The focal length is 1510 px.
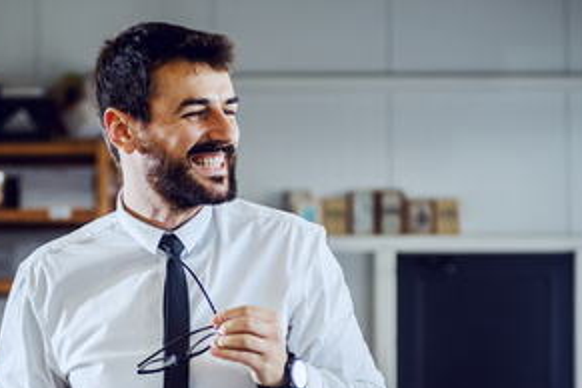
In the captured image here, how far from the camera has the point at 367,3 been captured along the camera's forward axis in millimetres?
8866

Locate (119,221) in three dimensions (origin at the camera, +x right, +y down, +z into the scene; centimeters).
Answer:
(-23, 4, 204)

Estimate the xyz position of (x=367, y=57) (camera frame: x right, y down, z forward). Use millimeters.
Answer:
(437, -791, 8837)

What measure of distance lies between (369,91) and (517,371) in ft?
5.92

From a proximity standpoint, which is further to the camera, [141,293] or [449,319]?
[449,319]

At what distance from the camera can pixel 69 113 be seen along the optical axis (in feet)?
26.8

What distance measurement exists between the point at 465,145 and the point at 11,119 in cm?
259

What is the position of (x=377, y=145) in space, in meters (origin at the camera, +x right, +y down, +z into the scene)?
(0.49, -0.28, 8.74)

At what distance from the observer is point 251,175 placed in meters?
8.69

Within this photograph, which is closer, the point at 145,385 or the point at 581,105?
the point at 145,385

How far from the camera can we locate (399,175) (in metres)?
8.73

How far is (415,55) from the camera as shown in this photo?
29.0ft

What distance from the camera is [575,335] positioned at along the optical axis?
863 centimetres

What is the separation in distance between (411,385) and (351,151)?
138cm

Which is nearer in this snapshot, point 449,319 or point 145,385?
point 145,385

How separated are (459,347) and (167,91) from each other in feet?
22.5

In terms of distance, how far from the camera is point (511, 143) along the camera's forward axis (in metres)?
8.77

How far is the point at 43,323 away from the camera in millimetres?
2018

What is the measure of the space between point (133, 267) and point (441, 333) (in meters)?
6.73

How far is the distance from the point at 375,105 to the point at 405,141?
0.89 ft

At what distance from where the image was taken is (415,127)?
876 cm
